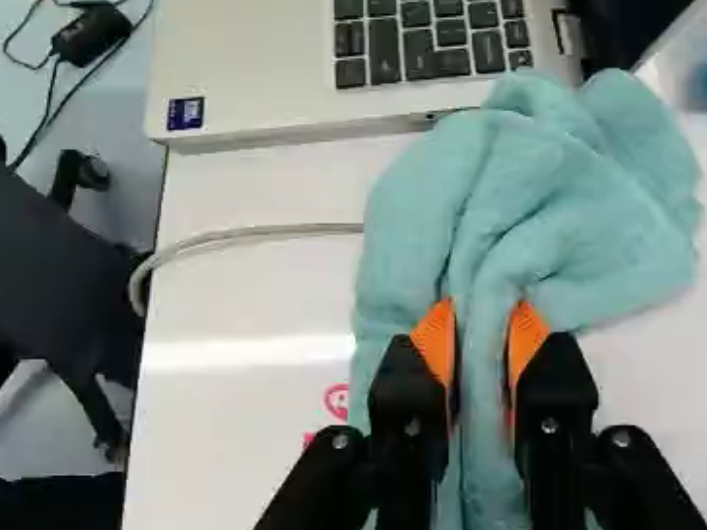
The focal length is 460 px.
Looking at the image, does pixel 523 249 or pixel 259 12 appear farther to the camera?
pixel 259 12

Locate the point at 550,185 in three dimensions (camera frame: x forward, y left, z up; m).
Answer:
(0.177, -0.080, 0.032)

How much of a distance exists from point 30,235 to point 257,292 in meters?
0.399

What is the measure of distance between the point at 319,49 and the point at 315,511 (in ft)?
0.717

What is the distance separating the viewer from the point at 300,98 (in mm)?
246

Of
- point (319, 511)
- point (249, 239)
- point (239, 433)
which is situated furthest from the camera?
point (249, 239)

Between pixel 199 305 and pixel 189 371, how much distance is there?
30 mm

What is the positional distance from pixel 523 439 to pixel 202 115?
0.713 ft

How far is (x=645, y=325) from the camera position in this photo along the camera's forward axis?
0.611 ft

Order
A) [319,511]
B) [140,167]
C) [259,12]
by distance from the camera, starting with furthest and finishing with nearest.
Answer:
[140,167], [259,12], [319,511]

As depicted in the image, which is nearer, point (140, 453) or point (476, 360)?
point (476, 360)

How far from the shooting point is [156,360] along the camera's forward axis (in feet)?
0.789

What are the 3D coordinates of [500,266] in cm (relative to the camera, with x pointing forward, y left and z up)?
(17.5, -5.7, -0.1)

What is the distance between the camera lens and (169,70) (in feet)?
0.877

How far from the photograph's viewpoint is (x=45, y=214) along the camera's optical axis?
556 millimetres

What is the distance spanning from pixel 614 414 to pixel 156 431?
0.198 metres

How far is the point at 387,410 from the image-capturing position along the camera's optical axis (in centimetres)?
12.5

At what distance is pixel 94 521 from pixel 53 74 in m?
1.167

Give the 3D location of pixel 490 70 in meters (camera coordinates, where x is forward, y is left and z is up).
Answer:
(0.223, -0.068, 0.099)

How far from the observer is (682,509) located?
3.60 inches

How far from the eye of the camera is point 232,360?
9.11 inches

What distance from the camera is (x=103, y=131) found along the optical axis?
4.332 ft

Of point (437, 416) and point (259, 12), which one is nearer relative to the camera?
point (437, 416)
